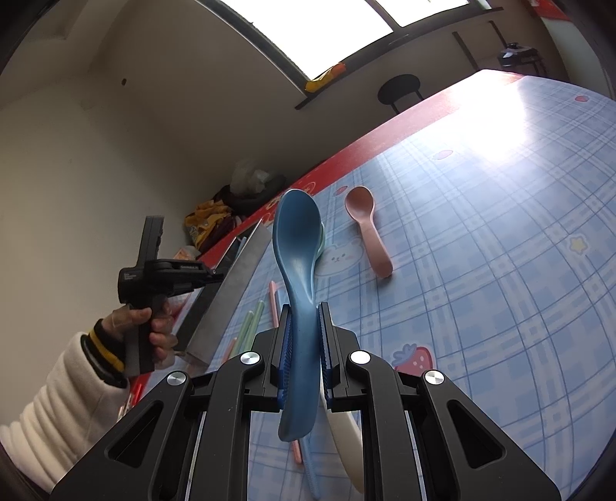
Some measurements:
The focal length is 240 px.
**How far away from the viewer does the blue spoon at pixel x=298, y=247 sit (mm)?**
Close to 140 mm.

**How far away from the viewer does the tray at pixel x=227, y=297 sit (mm)?**
Close to 331 mm.

**How far away from the viewer does the surface at x=311, y=217 sit (mm)?**
Close to 154 mm.

**How far away from the viewer does the surface at x=127, y=246 sit (mm)?**
Close to 862 mm.

**How far away from the viewer does the surface at x=404, y=202 sit (mm)?**
Close to 235 mm.

**How far away from the viewer does the surface at x=253, y=333 sit (mm)?**
Close to 255 mm.

